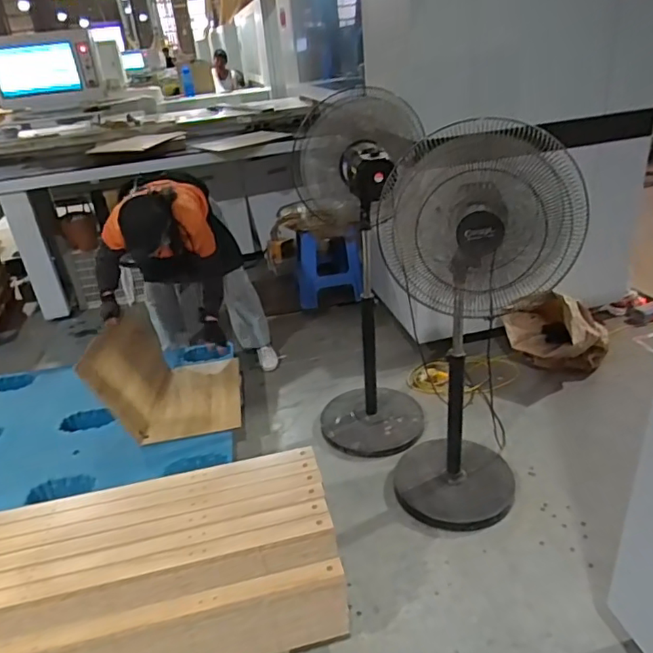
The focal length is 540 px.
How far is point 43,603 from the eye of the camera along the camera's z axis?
1.156 metres

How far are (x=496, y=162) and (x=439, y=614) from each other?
117.7 cm

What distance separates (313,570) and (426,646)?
1.439 feet

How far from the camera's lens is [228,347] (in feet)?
7.614

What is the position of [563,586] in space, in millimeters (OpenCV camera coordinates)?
(669, 734, 1533)

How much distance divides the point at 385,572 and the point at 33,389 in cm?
167.3

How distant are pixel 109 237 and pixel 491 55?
5.006ft

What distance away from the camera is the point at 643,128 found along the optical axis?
198.2 centimetres

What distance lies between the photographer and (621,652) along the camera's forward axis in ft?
4.372

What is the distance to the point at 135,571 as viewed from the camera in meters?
1.188

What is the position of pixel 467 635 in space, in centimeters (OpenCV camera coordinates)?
(36.7, 80.8, 142.1)

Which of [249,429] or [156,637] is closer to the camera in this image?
[156,637]

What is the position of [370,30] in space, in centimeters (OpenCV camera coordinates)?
(17.3, -117.1, 215.3)

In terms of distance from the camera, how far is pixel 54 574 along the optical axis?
3.932 feet

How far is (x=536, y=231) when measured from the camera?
125.8cm

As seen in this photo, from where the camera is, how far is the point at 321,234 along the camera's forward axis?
282.1 cm

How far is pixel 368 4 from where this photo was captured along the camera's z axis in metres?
2.109

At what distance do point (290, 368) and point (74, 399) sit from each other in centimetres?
92.6

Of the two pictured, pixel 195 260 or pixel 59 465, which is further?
pixel 195 260

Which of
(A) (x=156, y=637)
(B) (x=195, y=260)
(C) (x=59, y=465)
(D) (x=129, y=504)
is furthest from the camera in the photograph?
(B) (x=195, y=260)

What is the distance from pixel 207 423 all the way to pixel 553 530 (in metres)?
1.223

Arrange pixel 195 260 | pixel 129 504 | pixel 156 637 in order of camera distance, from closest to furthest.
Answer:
1. pixel 156 637
2. pixel 129 504
3. pixel 195 260

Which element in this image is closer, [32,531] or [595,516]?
[32,531]
